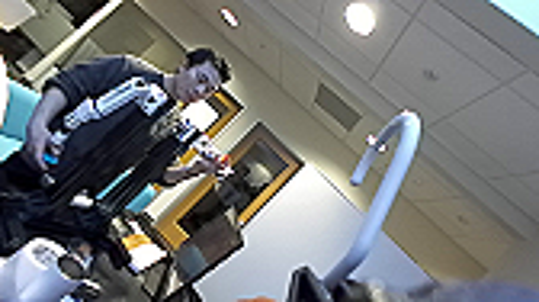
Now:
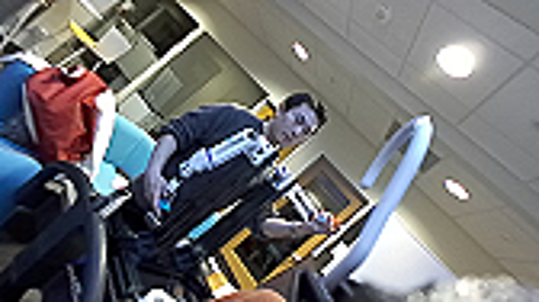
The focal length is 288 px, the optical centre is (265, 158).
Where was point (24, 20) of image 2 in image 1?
out of view
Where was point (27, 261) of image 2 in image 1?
out of view
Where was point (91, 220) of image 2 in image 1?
out of view
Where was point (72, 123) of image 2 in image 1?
out of view
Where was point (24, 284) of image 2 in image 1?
out of view
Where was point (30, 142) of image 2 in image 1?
out of view
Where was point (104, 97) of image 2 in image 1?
out of view
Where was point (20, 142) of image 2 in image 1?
out of view
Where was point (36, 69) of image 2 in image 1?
out of view
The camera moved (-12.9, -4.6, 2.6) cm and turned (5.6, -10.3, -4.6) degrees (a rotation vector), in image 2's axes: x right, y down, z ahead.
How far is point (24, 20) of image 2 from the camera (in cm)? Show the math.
Match in image 1: out of view, so can't triangulate
Depth by eye ≈ 308.8 cm
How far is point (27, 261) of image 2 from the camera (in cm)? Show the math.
Match in image 1: out of view, so can't triangulate
Depth by eye ≈ 62.0 cm
